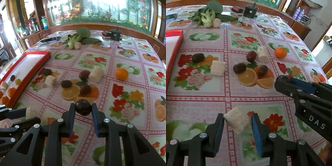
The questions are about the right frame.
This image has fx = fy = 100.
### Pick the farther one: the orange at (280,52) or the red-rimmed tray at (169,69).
the orange

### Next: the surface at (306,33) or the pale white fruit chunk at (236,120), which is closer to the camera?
the pale white fruit chunk at (236,120)

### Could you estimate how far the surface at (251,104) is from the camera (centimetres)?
17.0 cm

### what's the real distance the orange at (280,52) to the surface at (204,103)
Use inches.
9.0 in

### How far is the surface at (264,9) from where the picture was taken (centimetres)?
103.0 cm

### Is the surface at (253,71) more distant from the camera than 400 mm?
no

